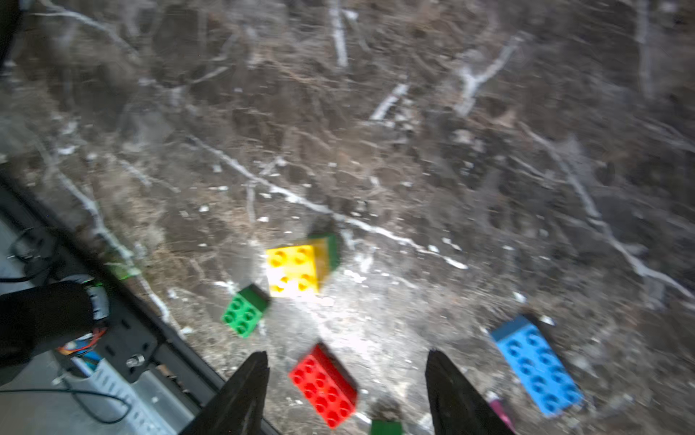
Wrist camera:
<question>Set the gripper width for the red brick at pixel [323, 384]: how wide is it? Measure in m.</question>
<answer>Something like 0.037 m.</answer>
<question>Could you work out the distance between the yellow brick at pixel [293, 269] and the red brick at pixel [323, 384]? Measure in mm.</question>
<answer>About 117 mm, straight-line.</answer>
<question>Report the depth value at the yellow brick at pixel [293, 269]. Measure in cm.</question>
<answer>18.7 cm from the camera.</answer>
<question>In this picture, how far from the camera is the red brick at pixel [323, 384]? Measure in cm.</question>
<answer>Approximately 23.0 cm.</answer>
